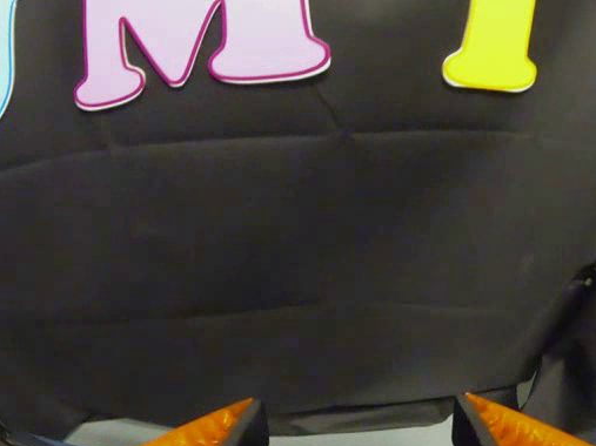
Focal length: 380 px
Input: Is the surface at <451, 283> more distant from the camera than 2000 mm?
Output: no
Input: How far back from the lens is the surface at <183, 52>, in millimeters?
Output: 453 mm
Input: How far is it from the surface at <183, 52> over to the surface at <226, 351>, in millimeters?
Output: 591 mm
